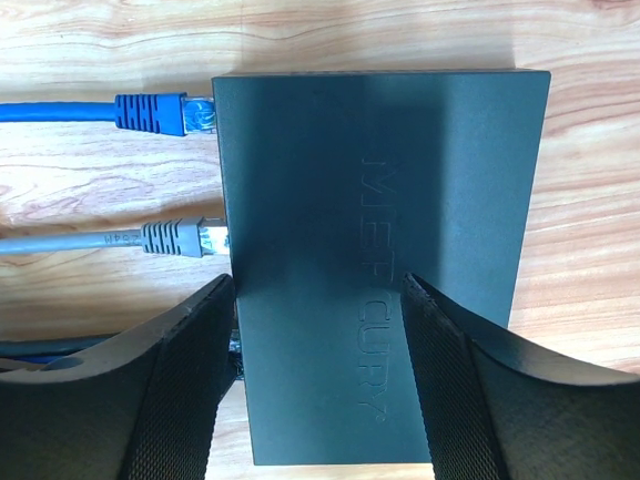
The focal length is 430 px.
> Please determine how far apart the surface at column 439, row 167 and the surface at column 562, row 395 are. Report lengths in cm.
Roughly 9.0 cm.
> Depth estimate for the surface at column 561, row 48, please. Report lengths in cm.
The depth is 14.1 cm.
> Estimate how far from the lens the surface at column 261, row 143 is. Report lengths in cm.
About 12.9 cm.
> Range to the surface at column 439, row 167, in cm?
The camera is 13.2 cm from the surface at column 439, row 167.
> Depth comparison between the surface at column 600, row 218 and the surface at column 42, row 112: which is farther?
Farther: the surface at column 600, row 218
> which is nearer, the surface at column 562, row 395 or the surface at column 489, row 39
That's the surface at column 562, row 395.
